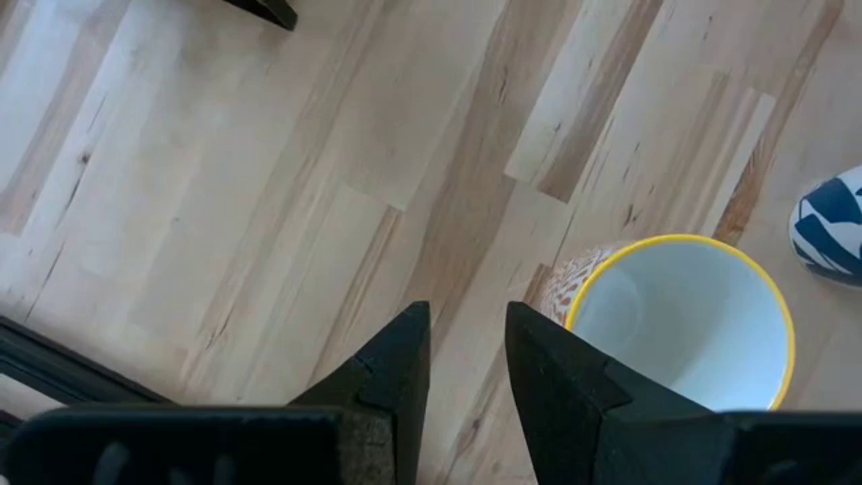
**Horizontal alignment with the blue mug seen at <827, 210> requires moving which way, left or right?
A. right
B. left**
A

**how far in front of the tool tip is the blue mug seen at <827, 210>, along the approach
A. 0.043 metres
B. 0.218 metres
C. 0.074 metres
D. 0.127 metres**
D

